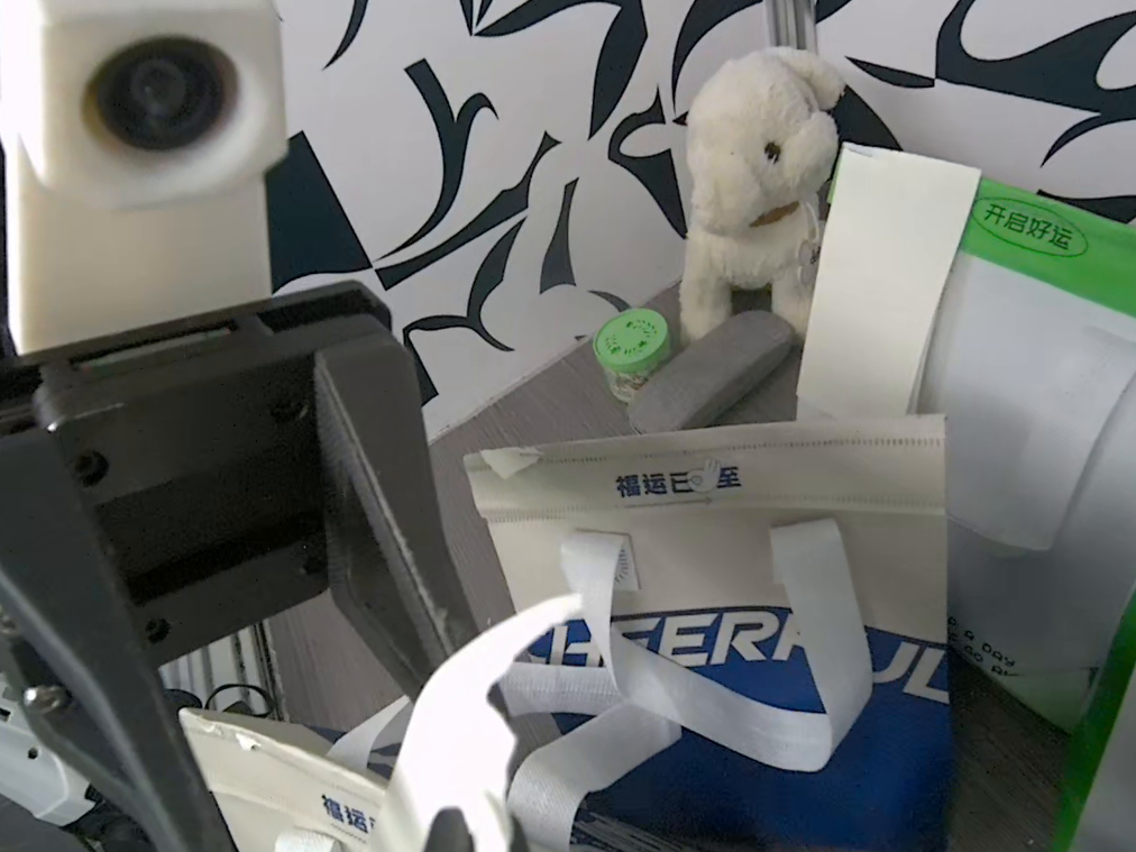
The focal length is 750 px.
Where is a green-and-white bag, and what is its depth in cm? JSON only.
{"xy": [1106, 351], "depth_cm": 30.0}
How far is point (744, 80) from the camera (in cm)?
55.8
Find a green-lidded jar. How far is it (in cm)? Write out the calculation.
Position in the image: (634, 338)
Edges: (604, 377), (660, 313)
Apparent size = √((660 - 604)² + (377 - 313)²) = 85 px
True size ≈ 7.4 cm
Distance from the camera = focal length × true size / apparent size = 750 × 7.4 / 85 = 65.3 cm
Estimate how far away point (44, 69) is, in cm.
9.7
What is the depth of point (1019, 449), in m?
0.33
